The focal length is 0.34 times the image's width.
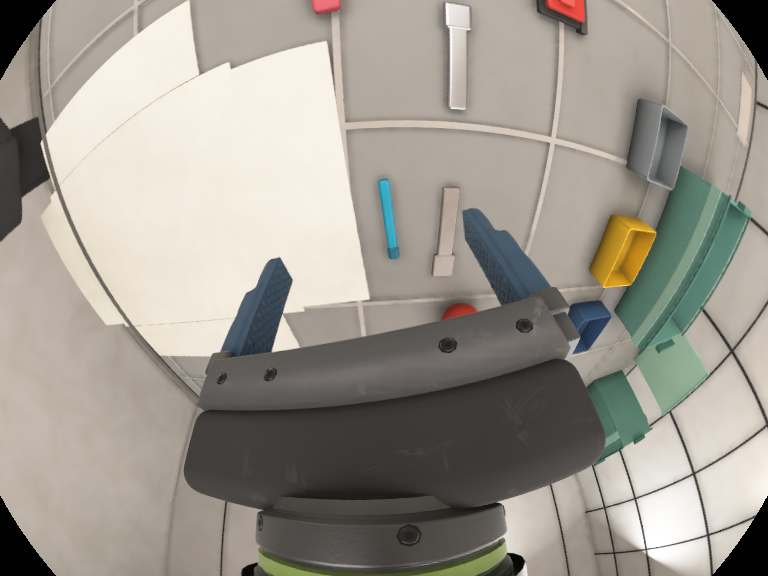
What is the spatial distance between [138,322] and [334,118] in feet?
1.914

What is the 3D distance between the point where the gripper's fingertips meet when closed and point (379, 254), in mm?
192

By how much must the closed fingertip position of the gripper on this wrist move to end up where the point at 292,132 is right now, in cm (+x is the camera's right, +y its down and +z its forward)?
(-8.8, -13.8, 7.8)

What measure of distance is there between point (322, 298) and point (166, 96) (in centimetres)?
35.6

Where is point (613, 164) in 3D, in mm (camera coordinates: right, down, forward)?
(338, -182, 251)

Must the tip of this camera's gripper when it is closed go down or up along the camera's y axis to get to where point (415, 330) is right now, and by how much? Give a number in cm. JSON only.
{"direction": "down", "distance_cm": 3.6}

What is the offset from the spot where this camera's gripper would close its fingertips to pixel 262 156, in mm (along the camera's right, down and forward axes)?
(-126, -120, 91)

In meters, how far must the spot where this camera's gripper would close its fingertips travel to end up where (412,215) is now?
0.174

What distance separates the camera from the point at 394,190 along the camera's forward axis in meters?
0.287

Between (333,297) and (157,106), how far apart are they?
36.6 cm

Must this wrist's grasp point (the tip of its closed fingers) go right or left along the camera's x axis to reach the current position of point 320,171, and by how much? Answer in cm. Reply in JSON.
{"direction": "left", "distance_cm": 6.2}

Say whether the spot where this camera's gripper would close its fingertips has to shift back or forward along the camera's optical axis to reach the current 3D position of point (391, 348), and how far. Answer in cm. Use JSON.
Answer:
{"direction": "back", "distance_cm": 8.6}

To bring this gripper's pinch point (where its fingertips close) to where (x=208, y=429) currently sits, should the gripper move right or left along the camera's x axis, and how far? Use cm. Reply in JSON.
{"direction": "left", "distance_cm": 4.3}

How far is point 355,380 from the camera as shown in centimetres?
6.2

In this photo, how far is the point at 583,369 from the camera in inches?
25.68

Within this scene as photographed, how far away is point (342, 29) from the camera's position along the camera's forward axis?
0.541 feet

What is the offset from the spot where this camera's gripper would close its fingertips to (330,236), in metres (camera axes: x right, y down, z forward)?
(-0.059, -0.039, 0.165)

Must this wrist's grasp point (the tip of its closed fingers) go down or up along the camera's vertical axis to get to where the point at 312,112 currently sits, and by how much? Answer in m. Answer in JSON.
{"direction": "up", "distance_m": 0.154}

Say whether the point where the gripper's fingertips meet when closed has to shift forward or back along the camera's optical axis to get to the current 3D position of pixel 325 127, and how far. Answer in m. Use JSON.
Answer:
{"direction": "forward", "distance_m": 0.079}

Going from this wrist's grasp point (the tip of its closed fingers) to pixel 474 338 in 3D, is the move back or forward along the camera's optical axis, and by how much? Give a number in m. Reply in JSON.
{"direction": "back", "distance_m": 0.090}
